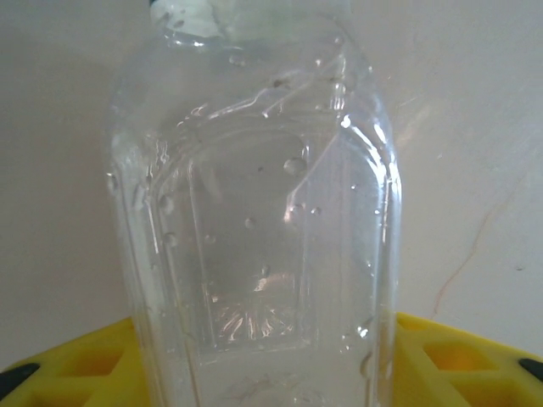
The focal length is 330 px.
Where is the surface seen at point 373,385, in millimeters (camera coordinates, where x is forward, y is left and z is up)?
(81, -25, -44)

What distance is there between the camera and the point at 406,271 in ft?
0.414

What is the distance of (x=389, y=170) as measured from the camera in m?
0.114

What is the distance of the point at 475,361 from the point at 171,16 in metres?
0.110

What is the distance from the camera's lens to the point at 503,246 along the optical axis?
131 mm

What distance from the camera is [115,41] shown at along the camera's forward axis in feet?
0.302

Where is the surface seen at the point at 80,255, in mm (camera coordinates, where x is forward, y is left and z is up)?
(105, 61, -17)

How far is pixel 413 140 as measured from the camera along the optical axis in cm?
11.4

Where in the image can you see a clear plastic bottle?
(254, 220)

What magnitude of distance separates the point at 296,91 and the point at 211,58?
26 mm

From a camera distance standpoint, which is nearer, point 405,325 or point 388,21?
point 405,325

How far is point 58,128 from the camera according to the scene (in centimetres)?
9.5

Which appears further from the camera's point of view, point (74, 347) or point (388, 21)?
point (388, 21)

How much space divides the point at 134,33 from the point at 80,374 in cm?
8.5

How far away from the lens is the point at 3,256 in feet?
0.334

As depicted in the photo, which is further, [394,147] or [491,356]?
[394,147]

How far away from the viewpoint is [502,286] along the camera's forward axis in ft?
0.444

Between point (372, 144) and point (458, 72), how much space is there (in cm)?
3.8
